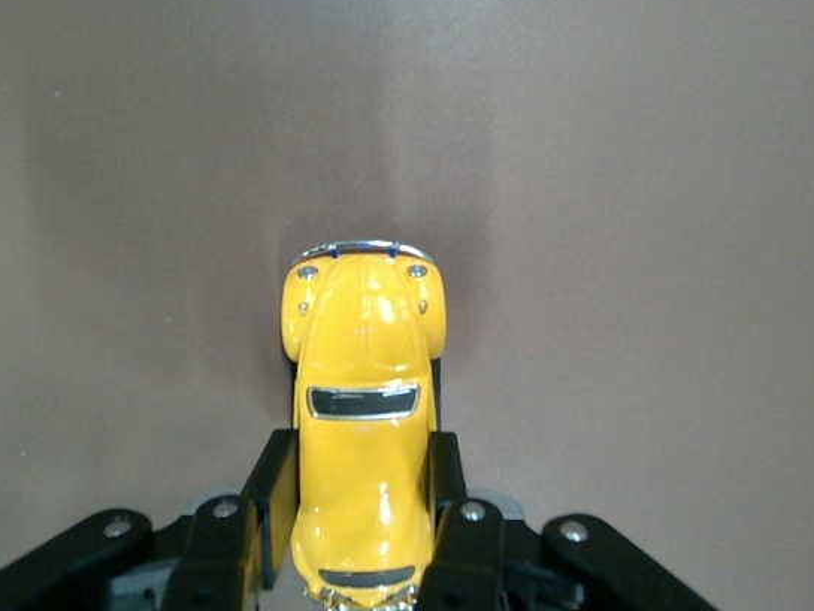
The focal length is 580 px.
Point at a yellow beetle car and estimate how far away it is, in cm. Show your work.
Pixel: (363, 301)
Endpoints: (294, 425), (436, 425)
Size in the image = 436 - 294 = 142 px
Real size ≈ 3.8 cm
Distance from the camera = focal length · real size / size in the image = 580 · 3.8 / 142 = 15.5 cm
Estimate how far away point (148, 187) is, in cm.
17.5
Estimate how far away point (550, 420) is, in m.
0.19
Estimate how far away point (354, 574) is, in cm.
15.0
